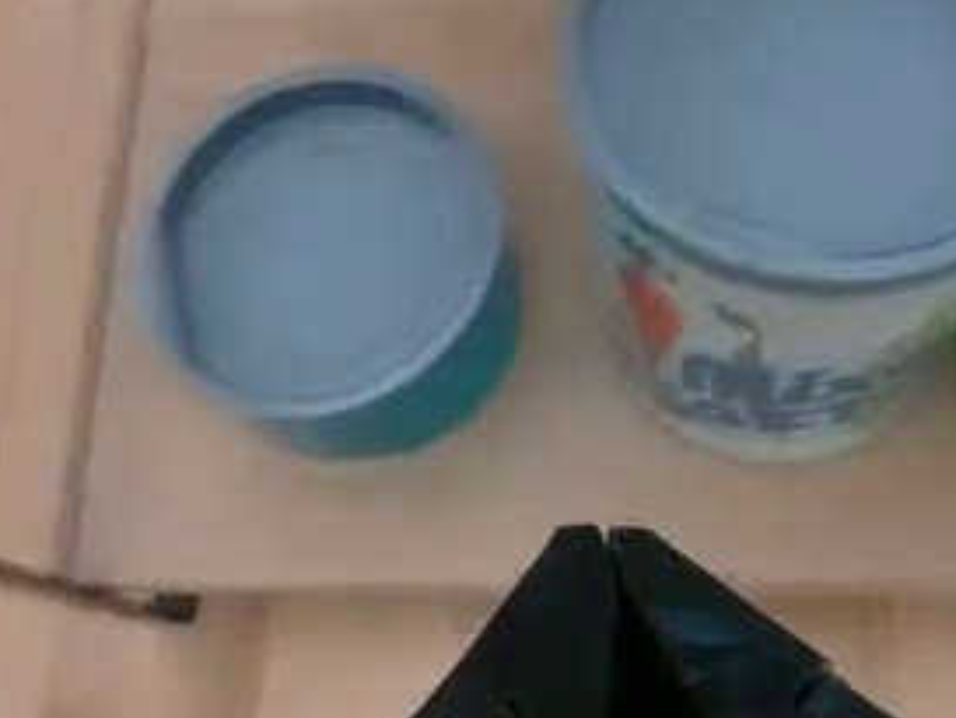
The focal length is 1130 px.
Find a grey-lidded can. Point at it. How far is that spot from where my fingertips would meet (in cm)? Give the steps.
Where the fingertips would meet: at (619, 567), depth: about 10.9 cm
Grey-lidded can: at (330, 292), depth: about 18.9 cm
Ahead = object depth - fingertip depth = 18.9 - 10.9 = 8.0 cm
Right of the fingertips: about -4.1 cm
Down from the fingertips: about -3.2 cm
Total distance = sqrt(ahead^2 + right^2 + down^2) = sqrt(8.0^2 + (-4.1)^2 + (-3.2)^2) = 9.5 cm
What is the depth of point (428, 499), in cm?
21.0
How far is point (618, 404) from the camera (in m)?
0.211
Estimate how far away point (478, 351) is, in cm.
19.6
